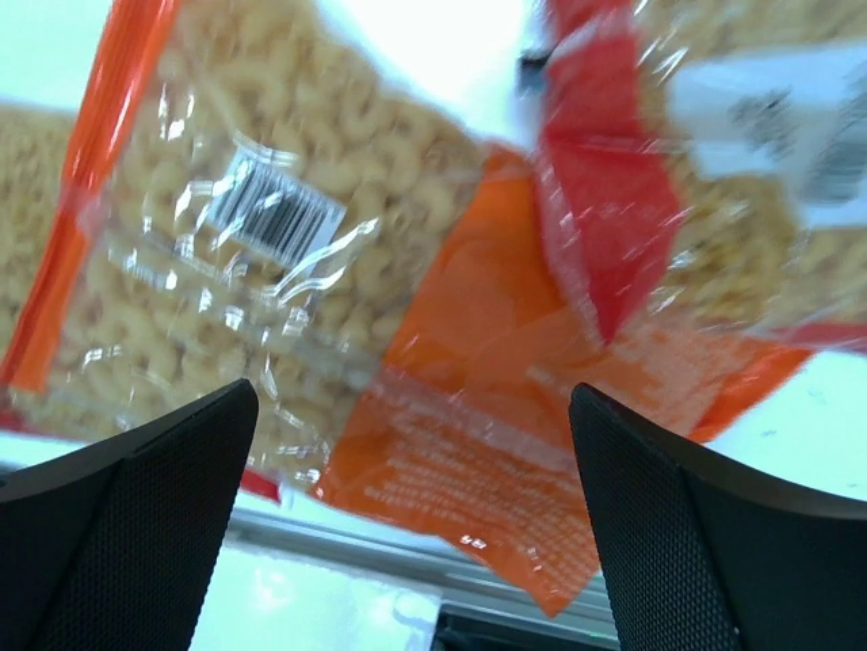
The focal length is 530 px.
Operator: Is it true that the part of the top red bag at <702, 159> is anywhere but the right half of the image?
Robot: no
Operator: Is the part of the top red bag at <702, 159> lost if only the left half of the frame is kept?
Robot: yes
